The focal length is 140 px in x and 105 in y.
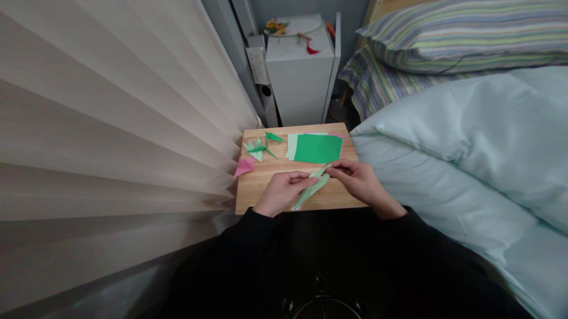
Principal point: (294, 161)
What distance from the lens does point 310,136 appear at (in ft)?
1.726

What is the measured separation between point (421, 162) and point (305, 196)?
0.330m

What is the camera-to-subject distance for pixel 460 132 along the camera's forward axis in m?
0.309

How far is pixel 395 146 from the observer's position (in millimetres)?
409

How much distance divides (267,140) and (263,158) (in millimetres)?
95

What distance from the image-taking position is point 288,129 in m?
0.550

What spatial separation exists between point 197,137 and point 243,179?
215 mm

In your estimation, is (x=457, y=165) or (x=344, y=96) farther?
(x=344, y=96)

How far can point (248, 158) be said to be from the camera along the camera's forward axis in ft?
1.616

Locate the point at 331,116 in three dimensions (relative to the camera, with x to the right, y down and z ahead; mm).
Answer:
(283, -460, 1078)

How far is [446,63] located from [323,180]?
0.676m

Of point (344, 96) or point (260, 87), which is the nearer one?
point (260, 87)

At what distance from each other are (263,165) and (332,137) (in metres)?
0.281

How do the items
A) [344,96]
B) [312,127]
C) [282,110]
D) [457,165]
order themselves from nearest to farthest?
[457,165], [312,127], [282,110], [344,96]

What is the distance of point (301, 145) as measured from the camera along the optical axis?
506mm

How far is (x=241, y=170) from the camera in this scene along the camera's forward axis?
1.506 ft

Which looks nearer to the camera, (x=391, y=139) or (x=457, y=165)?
(x=457, y=165)

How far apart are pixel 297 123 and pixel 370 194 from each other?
71.6cm

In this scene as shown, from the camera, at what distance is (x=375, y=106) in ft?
1.940

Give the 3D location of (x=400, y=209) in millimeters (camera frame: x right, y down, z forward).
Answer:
(164, 100, 218)

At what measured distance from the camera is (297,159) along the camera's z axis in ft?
1.572

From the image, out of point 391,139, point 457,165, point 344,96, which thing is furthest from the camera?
point 344,96

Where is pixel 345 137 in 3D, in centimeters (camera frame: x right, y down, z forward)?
(18.6, -11.7, 51.5)
